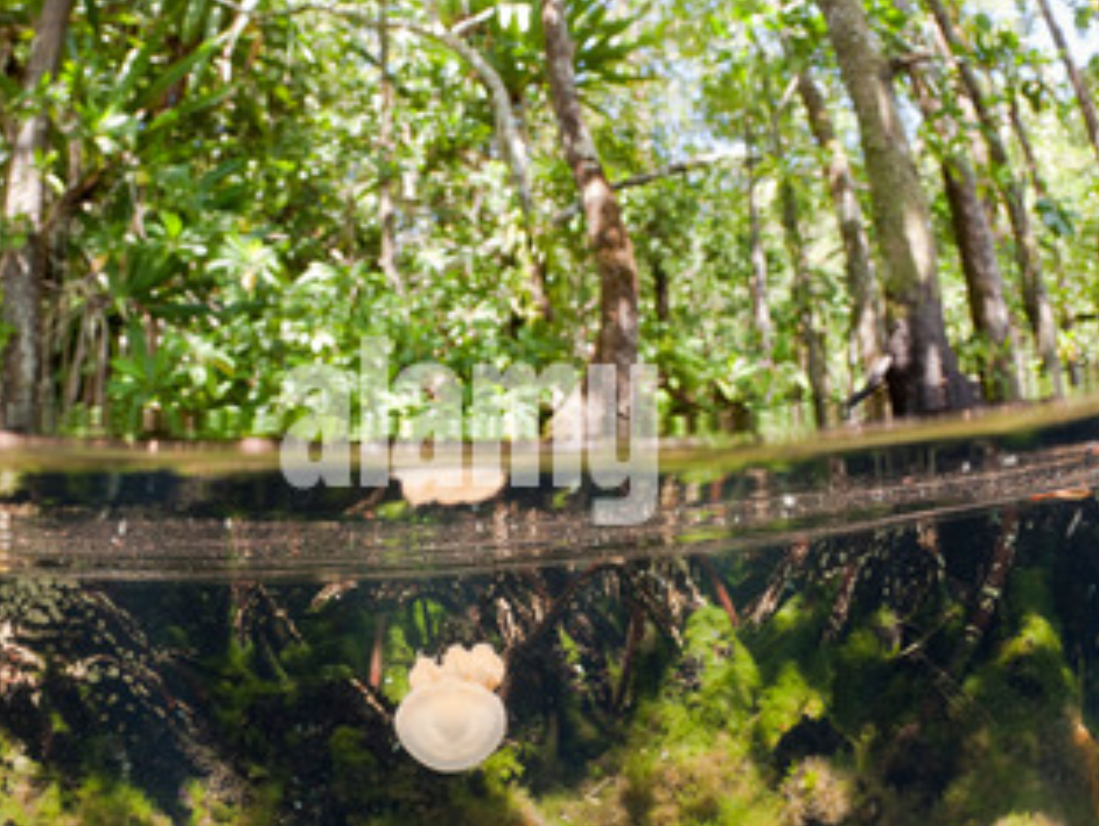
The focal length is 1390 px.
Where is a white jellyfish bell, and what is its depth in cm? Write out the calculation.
Position in the image: (453, 708)
Opposite edges: (432, 768), (477, 645)
Apparent size = sqrt((477 - 432)^2 + (768 - 645)^2) = 131 px
Physical size: about 13.0 cm
Distance = focal length * physical size / apparent size = 1390 * 13.0 / 131 = 137.9 cm
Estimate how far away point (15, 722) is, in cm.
138.1
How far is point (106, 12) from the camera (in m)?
1.168
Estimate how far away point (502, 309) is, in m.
1.171
